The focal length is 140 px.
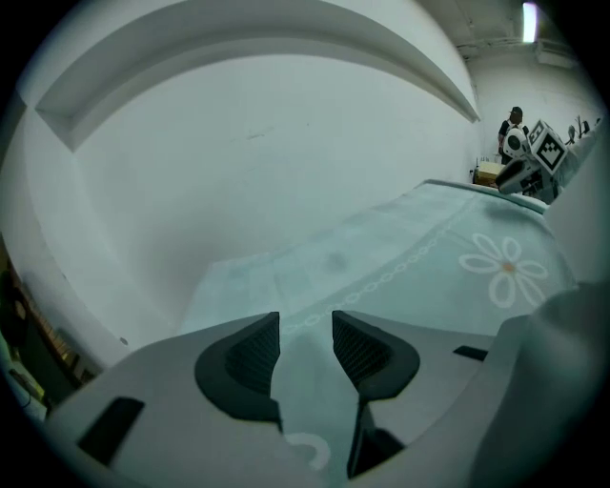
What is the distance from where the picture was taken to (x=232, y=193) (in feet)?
1.204

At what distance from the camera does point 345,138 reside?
0.450 m

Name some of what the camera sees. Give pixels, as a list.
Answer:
- cloth (382, 257)

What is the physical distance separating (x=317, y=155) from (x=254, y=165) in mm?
208

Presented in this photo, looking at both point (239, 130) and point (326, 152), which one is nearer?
point (239, 130)

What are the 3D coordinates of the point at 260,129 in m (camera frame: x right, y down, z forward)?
(-0.127, -0.325, 0.334)

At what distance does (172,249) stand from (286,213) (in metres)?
0.371

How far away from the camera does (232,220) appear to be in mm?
391

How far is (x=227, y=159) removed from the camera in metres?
0.329

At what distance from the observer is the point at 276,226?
45.9 centimetres

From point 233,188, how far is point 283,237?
222 mm

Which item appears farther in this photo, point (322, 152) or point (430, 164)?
point (430, 164)

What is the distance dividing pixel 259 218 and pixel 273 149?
0.213 meters

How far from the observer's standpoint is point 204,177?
319mm

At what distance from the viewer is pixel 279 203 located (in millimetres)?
437

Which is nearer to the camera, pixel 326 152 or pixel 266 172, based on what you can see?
pixel 266 172

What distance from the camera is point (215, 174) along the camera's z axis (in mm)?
330

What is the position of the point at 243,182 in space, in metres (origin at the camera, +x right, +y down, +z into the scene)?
(-0.176, -0.173, 0.370)
